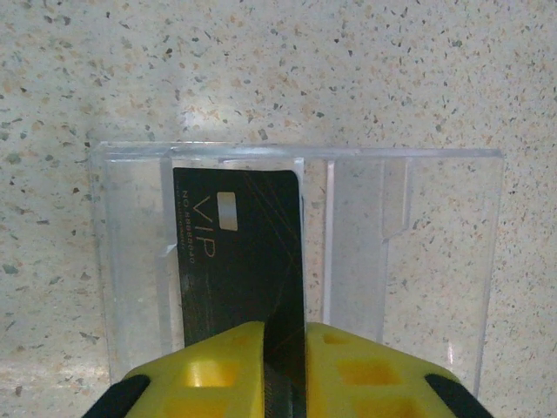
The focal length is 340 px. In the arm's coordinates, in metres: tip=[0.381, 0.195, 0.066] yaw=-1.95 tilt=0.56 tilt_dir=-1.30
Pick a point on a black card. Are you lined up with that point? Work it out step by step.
Black card: at (239, 252)
Going straight down, the gripper lands at: (284, 339)
Gap right in the image ≈ -0.009 m
Gap up in the image ≈ 0.023 m
Image right, in the arm's axes = (cos(yaw), sin(yaw)) = (cos(-1.95), sin(-1.95)) = (-0.370, -0.929)
Image up, in the arm's axes = (-sin(yaw), cos(yaw)) = (0.929, -0.370)
Move = gap right × image right + gap up × image up = -0.009 × (-0.370, -0.929) + 0.023 × (0.929, -0.370) = (0.025, 0.000) m
New position = tip + move = (0.381, 0.195) + (0.025, 0.000) = (0.406, 0.195) m
Distance to move = √(0.025² + 0.000²) = 0.025 m
Lined up (within 0.02 m)? 0.025 ≥ 0.02, so no
